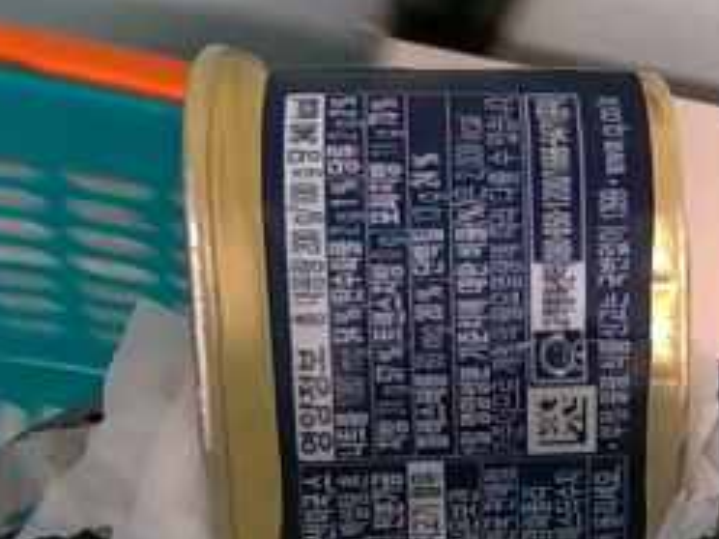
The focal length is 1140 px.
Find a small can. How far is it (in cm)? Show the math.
Position in the image: (436, 256)
Edges: (212, 471), (681, 443)
Size in the image = sqrt((681 - 212)^2 + (471 - 443)^2) = 470 px
Actual size ≈ 4.4 cm
Depth = focal length * actual size / size in the image = 1140 * 4.4 / 470 = 10.7 cm
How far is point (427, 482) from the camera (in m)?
0.11
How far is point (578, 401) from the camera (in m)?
0.11
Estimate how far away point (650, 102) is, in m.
0.11
